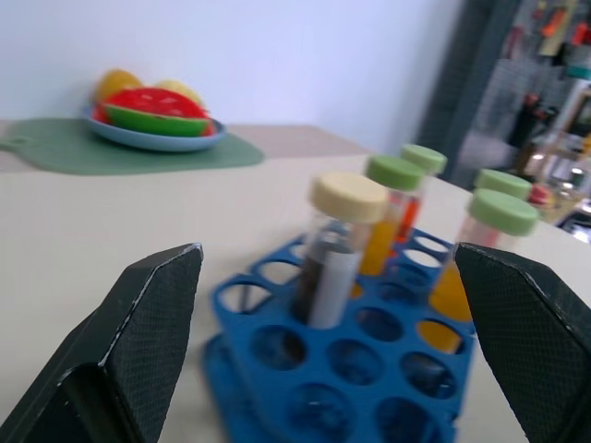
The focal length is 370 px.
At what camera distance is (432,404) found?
5.97 inches

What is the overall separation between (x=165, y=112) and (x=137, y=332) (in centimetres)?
52.0

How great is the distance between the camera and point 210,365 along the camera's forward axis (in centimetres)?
19.2

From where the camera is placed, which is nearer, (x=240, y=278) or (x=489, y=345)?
(x=489, y=345)

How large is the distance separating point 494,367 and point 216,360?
14.4cm

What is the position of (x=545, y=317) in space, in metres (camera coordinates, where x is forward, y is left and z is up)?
(0.066, -0.046, -0.017)

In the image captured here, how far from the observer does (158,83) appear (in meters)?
0.58

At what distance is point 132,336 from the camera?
6.3 centimetres

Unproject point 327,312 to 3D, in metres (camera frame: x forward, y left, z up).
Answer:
(0.184, -0.016, -0.045)

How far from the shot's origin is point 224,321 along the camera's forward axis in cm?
17.7

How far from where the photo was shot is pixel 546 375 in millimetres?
66

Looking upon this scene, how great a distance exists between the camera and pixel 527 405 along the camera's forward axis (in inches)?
2.78

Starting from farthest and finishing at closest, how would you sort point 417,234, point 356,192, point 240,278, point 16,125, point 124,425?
point 16,125, point 417,234, point 240,278, point 356,192, point 124,425

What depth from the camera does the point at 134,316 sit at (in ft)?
0.21

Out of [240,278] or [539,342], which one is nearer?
[539,342]

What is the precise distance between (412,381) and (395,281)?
7.3 cm

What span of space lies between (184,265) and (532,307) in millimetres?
76

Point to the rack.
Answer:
[277,347]
